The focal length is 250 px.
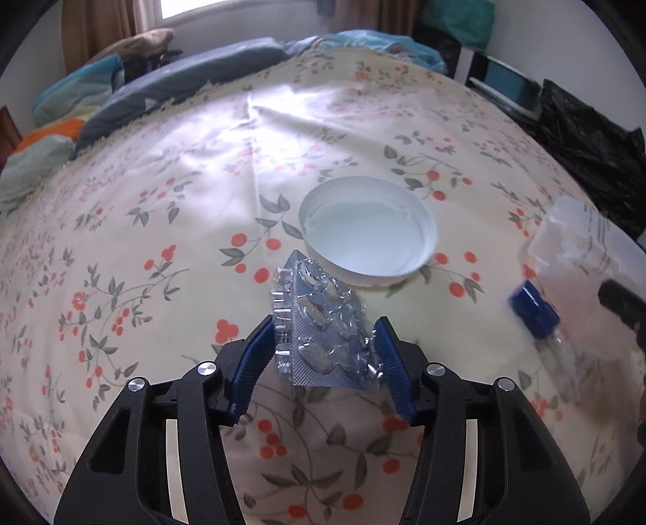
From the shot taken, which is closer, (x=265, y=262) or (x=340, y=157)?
(x=265, y=262)

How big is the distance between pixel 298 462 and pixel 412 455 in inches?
2.23

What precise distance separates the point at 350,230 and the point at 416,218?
0.047 meters

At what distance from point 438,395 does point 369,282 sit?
3.16 inches

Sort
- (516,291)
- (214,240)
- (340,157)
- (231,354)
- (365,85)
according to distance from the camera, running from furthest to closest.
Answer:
(365,85)
(340,157)
(214,240)
(516,291)
(231,354)

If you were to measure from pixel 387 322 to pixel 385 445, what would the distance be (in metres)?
0.064

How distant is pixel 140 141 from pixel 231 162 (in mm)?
270

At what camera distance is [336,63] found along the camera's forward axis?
15.00 inches

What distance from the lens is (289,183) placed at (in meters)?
0.201

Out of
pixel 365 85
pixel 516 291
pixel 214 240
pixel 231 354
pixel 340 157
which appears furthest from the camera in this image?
pixel 365 85

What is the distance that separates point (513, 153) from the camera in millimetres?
263

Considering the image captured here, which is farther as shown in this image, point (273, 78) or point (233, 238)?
point (273, 78)

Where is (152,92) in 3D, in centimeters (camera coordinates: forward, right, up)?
(38.1, -40.0, 40.5)

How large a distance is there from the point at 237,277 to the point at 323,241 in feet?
0.199

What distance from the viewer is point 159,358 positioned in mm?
120

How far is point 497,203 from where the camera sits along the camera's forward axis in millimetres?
188

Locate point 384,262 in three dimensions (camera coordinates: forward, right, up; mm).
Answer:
(154, 40, 0)

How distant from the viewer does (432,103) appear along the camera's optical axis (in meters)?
0.340

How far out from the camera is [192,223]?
18.2 centimetres

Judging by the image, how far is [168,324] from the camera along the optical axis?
0.438 feet

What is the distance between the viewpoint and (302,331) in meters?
0.101

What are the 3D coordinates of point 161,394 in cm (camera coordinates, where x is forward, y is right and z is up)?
(6.6, -5.7, -4.7)

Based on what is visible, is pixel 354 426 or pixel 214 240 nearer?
pixel 354 426
